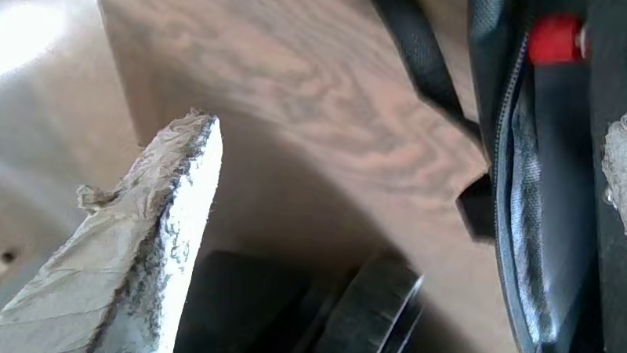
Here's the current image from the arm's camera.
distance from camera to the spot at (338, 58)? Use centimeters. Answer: roughly 38.7 cm
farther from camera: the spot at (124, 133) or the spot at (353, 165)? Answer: the spot at (124, 133)
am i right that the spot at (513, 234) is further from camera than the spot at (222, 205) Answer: no
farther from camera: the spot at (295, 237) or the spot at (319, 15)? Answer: the spot at (295, 237)
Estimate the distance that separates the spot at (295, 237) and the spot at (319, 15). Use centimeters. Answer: roughly 31.5 cm
